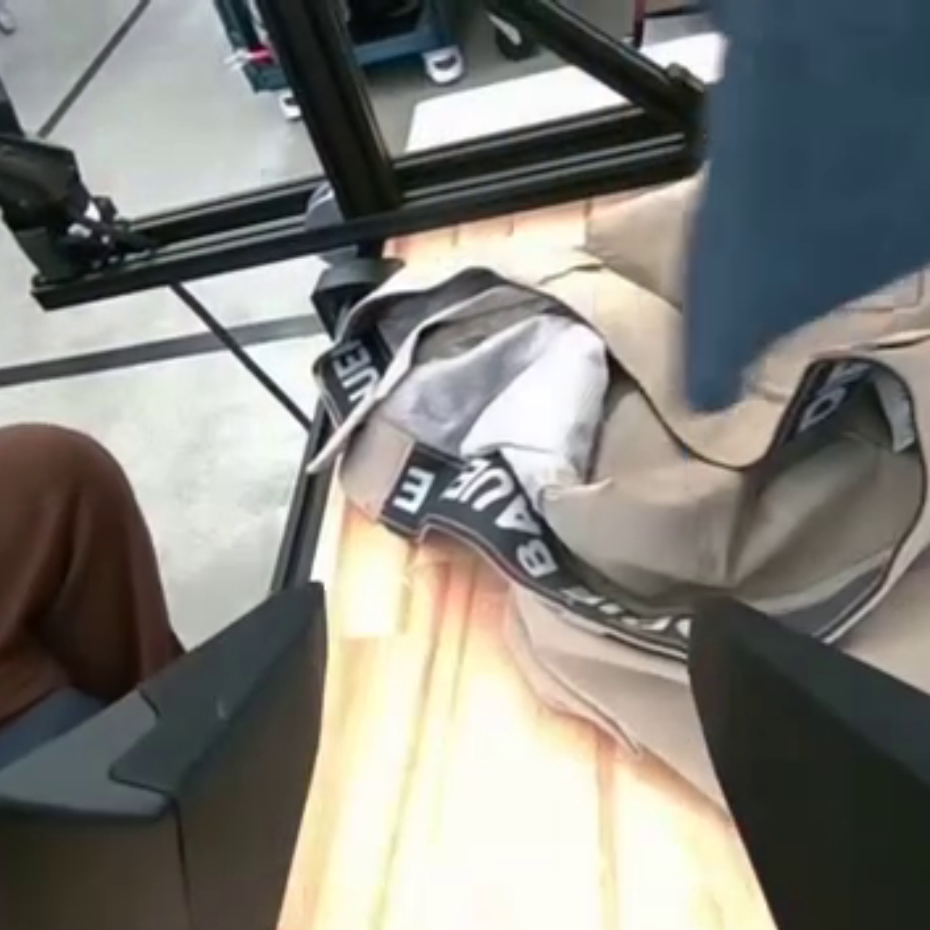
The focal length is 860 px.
Input: Determine if the end effector, advanced 70 mm along its pointing direction, would still be short of the beige garment at (889, 499).
[a] Yes
[b] No
Output: [a] Yes
Input: Camera view: the beige garment at (889, 499) left or right of the gripper?
[a] left
[b] right
Output: [b] right
